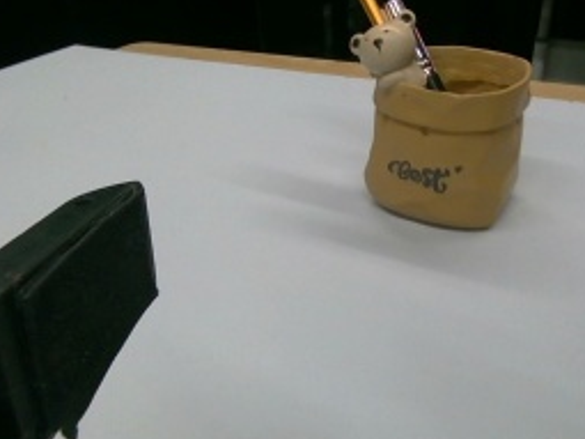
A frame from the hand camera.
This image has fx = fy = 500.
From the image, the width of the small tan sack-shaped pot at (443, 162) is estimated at 7.3 cm.
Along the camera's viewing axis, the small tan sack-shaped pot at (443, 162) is 24.0 cm out.
